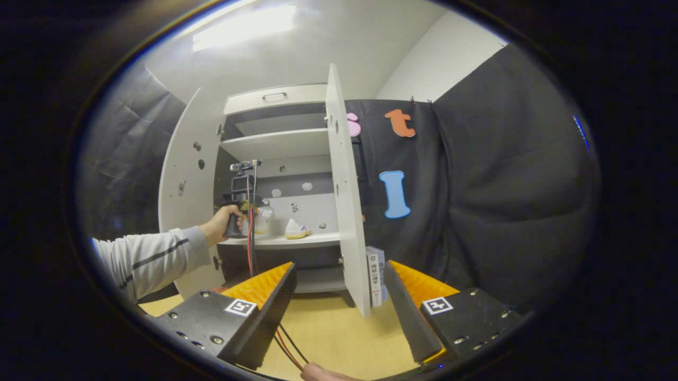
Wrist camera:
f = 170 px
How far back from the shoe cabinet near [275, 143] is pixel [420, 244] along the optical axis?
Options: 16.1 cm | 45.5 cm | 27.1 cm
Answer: 27.1 cm
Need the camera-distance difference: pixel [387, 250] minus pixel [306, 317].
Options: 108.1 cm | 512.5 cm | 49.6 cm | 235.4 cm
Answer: 49.6 cm
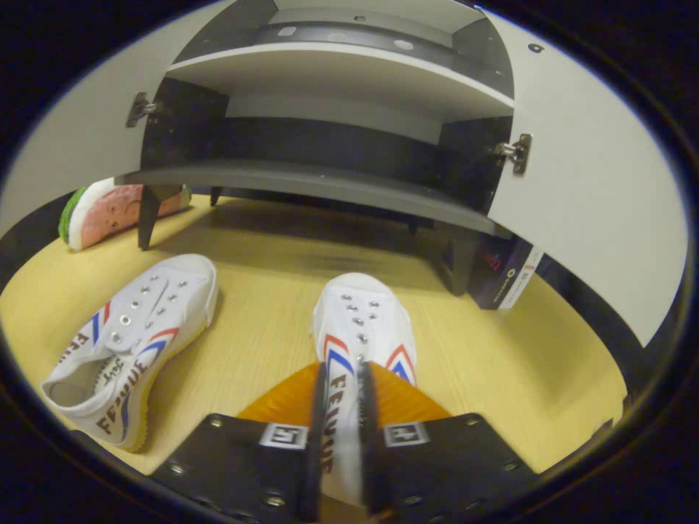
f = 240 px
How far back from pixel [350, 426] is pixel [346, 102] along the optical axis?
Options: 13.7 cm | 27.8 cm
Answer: 27.8 cm
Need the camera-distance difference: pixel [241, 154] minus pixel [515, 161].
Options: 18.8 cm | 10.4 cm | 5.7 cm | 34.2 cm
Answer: 18.8 cm
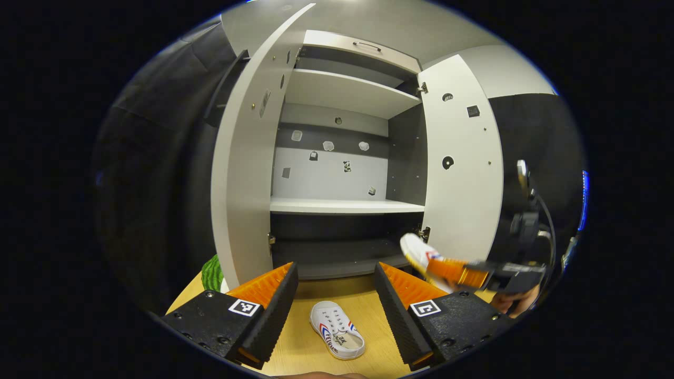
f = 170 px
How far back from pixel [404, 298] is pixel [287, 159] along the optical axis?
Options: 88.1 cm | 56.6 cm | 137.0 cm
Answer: 56.6 cm
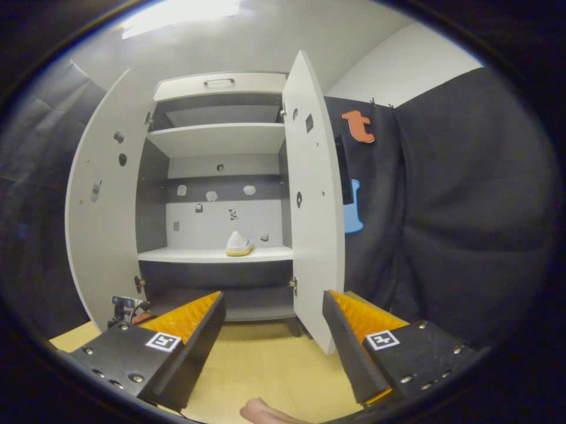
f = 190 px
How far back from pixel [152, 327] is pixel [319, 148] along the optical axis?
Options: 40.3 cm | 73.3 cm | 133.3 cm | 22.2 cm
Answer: 22.2 cm
